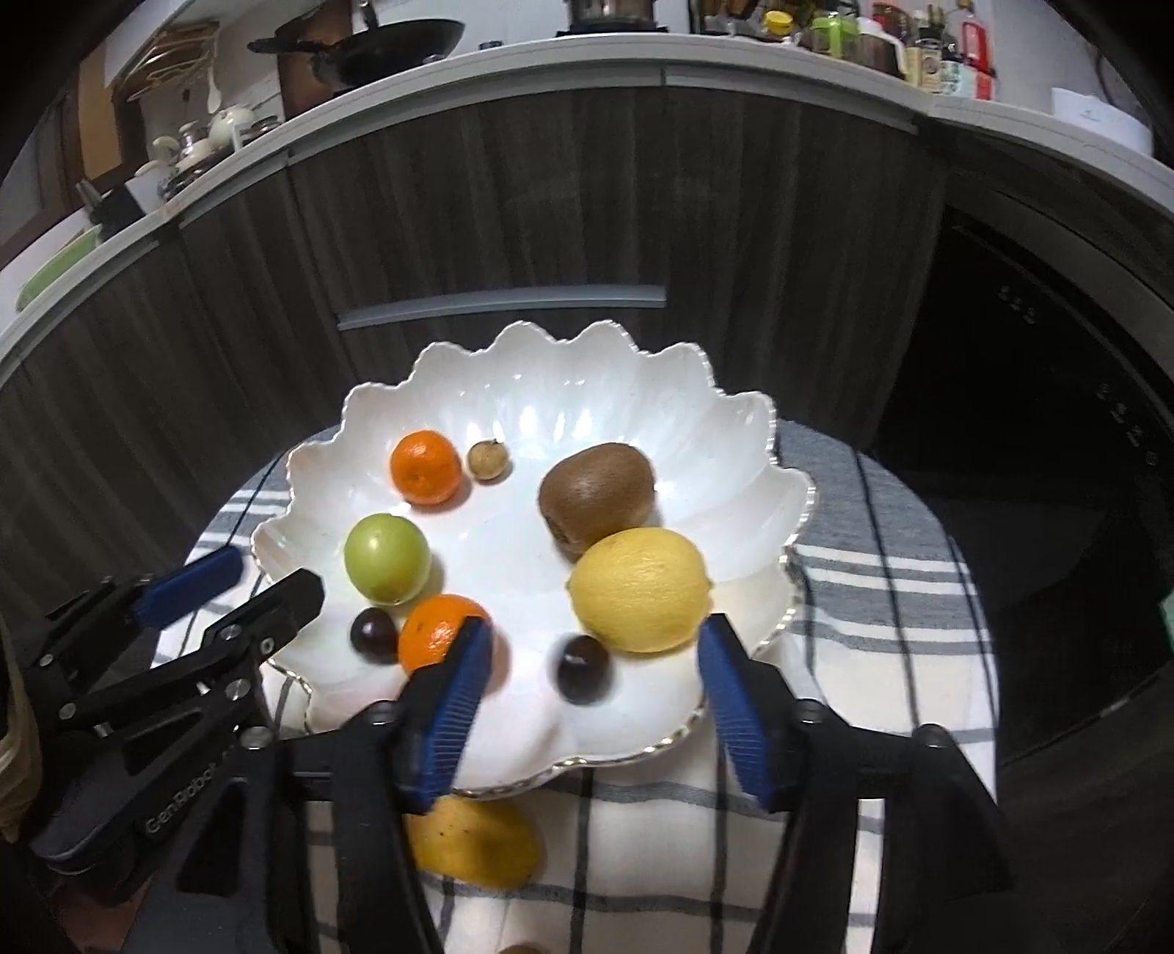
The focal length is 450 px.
pos of the big orange mandarin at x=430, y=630 relative to cam, x right, y down, z forward, in centimetres
(-7.0, 5.4, 17.9)
